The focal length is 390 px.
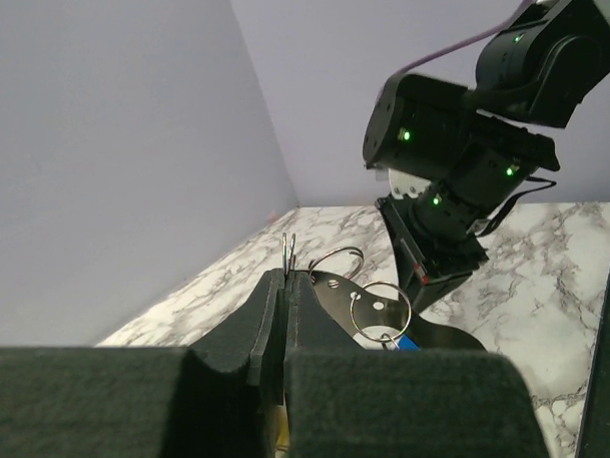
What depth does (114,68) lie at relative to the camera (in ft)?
2.388

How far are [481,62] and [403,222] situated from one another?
144 millimetres

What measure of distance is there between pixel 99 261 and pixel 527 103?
0.716 meters

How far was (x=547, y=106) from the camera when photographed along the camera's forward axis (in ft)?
0.846

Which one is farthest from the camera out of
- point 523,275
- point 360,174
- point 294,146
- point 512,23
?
point 294,146

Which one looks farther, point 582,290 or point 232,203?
point 232,203

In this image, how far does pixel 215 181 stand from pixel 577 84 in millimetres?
757

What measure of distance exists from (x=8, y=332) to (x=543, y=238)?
33.37 inches

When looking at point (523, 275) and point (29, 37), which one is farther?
point (29, 37)

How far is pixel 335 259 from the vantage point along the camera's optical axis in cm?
72.9

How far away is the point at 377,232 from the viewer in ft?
2.558

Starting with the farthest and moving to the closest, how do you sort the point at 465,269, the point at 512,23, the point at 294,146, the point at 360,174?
the point at 294,146 > the point at 360,174 > the point at 465,269 > the point at 512,23

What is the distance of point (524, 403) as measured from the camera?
31 millimetres

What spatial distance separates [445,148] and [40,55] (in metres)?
0.686

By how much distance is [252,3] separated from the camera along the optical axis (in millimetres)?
892

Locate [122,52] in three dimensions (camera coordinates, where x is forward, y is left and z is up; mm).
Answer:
(738, 344, 333)

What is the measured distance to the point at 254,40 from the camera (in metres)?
0.938

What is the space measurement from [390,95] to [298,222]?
69.6 cm

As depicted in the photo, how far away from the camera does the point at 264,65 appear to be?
3.136 ft

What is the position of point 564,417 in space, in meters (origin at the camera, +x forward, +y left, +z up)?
(0.330, -0.222, -0.161)

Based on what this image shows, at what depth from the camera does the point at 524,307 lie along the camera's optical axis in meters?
0.464

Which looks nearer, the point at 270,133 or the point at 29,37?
the point at 29,37

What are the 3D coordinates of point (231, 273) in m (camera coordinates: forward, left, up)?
(0.812, 0.151, -0.091)
